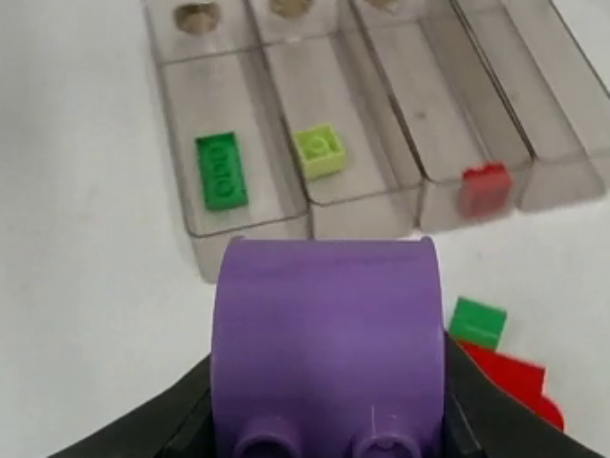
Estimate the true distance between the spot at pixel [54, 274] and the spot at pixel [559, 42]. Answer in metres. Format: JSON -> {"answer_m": 0.423}
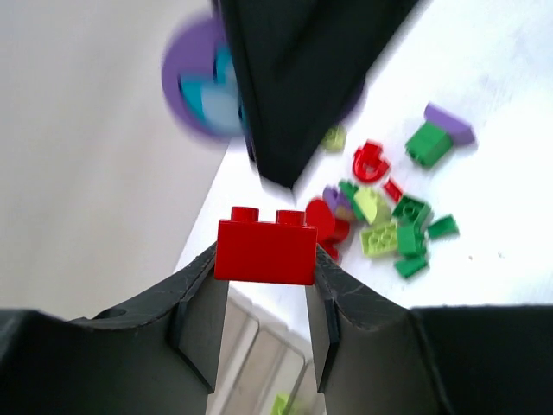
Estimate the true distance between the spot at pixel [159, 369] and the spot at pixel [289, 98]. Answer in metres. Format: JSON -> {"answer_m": 0.079}
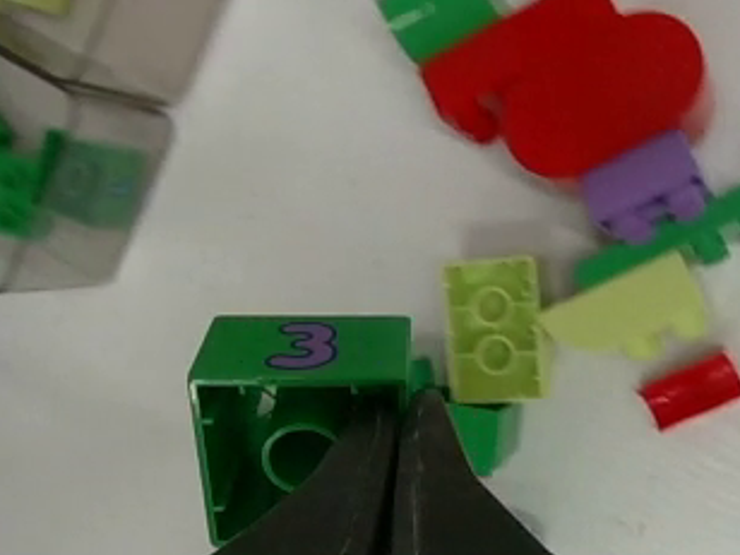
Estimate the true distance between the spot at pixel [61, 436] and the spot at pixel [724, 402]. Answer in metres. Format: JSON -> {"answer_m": 0.265}
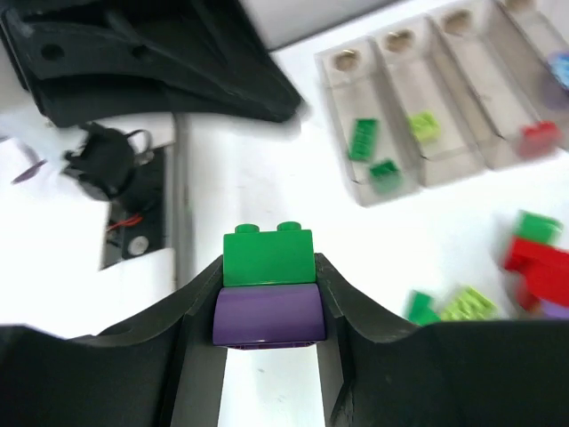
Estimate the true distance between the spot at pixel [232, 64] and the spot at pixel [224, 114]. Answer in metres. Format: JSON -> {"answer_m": 0.024}
